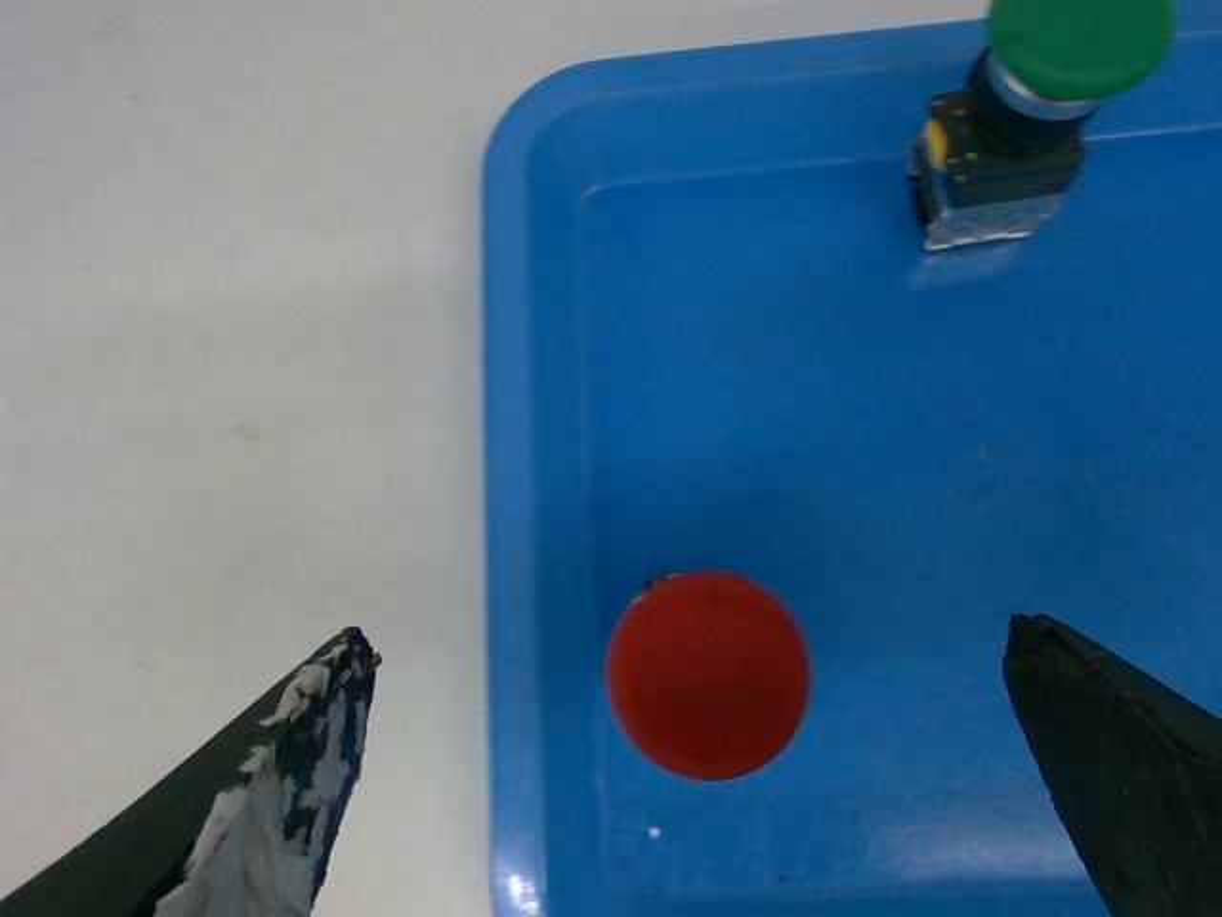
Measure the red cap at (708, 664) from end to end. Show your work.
Actual size ~ 3.8 cm
Endpoints: (708, 572), (708, 780)
Apparent size = 780 - 572 = 208 px
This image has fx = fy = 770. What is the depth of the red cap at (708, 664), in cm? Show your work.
Depth = focal length * actual size / apparent size = 770 * 3.8 / 208 = 14.1 cm
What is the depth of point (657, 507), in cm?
22.6
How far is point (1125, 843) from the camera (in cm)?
8.1
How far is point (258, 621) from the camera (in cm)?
23.0
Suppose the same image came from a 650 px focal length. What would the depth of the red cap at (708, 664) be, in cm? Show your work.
Depth = focal length * actual size / apparent size = 650 * 3.8 / 208 = 11.9 cm
